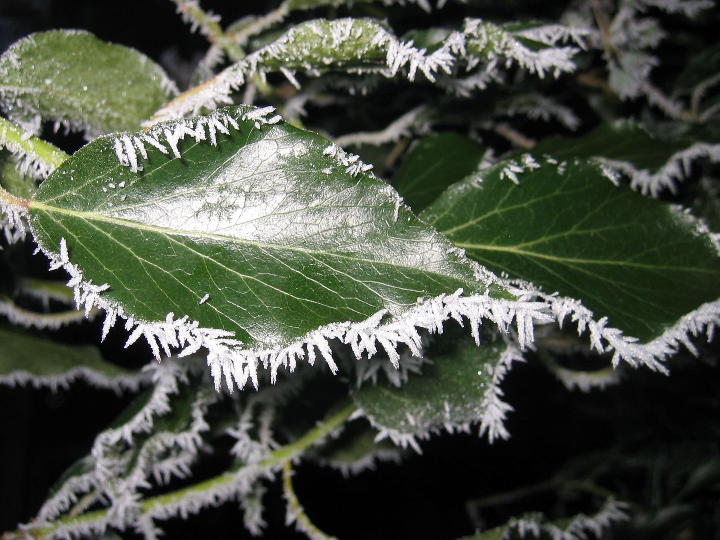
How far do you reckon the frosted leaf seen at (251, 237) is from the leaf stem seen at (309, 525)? Approximately 7.1 centimetres.
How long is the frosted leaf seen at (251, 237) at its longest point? Approximately 6.0 centimetres.
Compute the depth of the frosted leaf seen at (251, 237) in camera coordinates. Approximately 7.4 centimetres.
